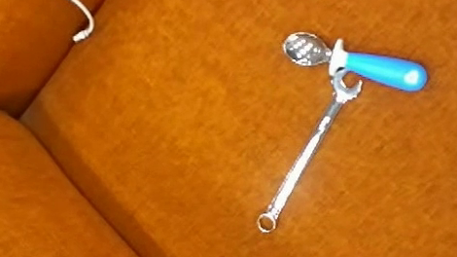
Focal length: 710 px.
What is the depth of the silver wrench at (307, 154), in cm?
69.3
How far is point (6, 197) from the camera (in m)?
0.664
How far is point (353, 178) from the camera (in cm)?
67.5
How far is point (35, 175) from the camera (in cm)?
70.6
